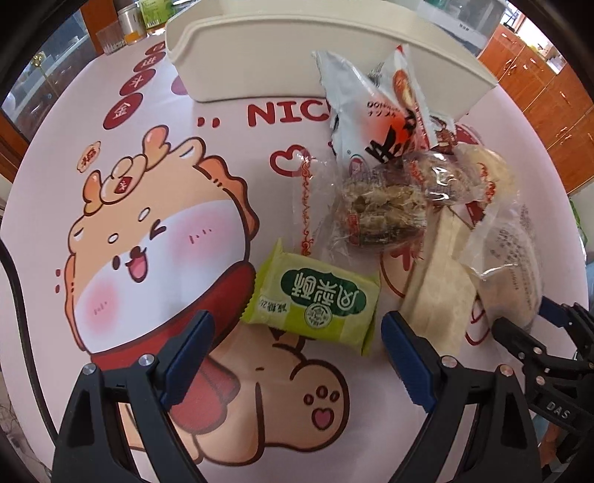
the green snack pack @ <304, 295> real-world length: 66 mm
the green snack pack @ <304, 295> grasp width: 38 mm
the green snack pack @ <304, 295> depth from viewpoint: 111 mm
